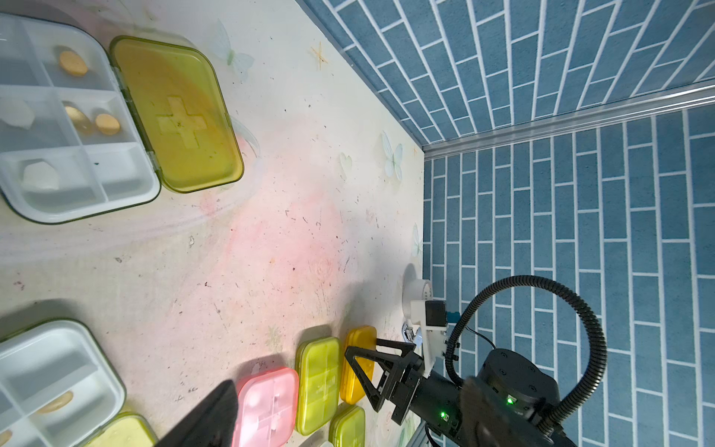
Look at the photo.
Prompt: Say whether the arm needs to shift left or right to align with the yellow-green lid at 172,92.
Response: Left

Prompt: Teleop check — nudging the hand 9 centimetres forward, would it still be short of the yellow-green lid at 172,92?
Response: Yes

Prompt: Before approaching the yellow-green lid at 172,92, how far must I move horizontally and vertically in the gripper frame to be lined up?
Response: Left by 13.9 centimetres, up by 9.6 centimetres

